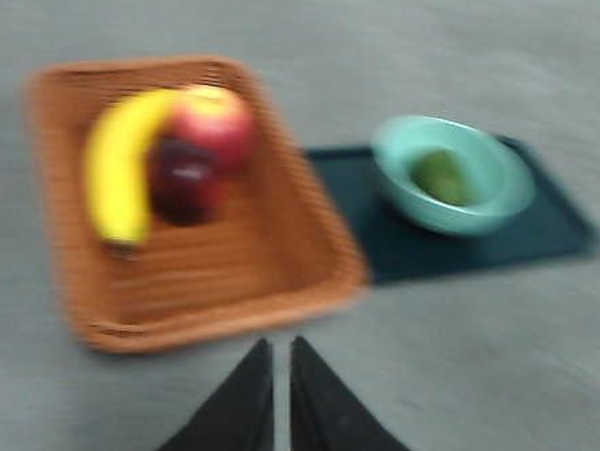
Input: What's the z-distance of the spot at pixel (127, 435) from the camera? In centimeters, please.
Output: 37.7 centimeters
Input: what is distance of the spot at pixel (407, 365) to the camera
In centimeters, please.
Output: 44.8 centimeters
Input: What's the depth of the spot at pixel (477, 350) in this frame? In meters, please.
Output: 0.467 meters
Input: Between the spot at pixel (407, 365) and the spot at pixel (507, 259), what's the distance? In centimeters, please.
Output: 15.2 centimeters
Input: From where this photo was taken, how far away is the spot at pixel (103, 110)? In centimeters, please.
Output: 54.6 centimeters
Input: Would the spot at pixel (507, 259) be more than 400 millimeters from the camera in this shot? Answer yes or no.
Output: yes
